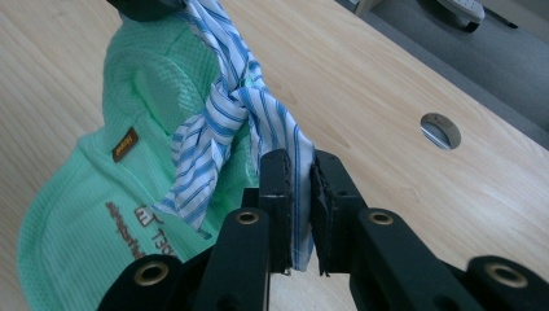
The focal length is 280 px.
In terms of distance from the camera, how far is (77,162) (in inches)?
8.77

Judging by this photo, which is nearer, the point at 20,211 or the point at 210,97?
the point at 210,97

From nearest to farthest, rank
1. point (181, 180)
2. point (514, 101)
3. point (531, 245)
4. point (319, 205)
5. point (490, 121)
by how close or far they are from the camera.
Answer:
point (319, 205)
point (181, 180)
point (531, 245)
point (490, 121)
point (514, 101)

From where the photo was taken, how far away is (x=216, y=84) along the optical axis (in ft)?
0.33

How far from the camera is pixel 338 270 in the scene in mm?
76

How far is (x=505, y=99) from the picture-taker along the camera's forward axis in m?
1.20

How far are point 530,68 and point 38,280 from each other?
6.117 feet

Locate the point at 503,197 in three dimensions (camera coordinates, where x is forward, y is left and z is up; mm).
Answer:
(285, -233, -43)

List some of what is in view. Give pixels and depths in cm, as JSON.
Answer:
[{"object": "pouch", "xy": [83, 214], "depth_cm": 20.7}]

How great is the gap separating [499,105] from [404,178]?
1239 mm

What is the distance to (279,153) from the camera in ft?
0.29

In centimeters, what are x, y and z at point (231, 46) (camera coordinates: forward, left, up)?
(11.2, 1.7, 4.4)

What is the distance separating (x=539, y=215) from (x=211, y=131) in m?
0.35

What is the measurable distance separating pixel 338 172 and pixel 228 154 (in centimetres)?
4.3

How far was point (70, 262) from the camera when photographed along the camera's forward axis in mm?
193

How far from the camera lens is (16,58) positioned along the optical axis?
0.870 ft

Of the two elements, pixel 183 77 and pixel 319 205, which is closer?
pixel 319 205

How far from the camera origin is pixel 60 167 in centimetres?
22.2
